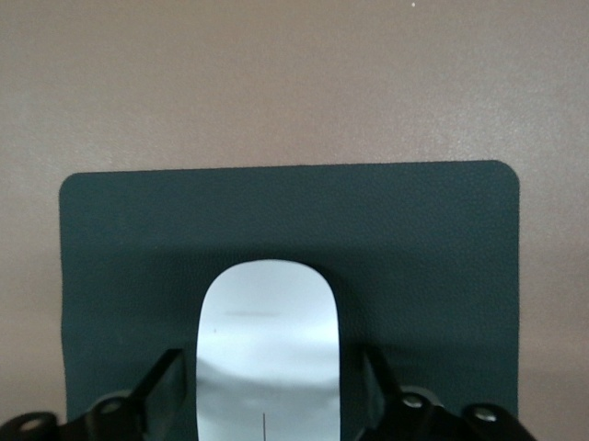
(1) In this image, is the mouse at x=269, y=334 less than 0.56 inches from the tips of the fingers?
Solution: No
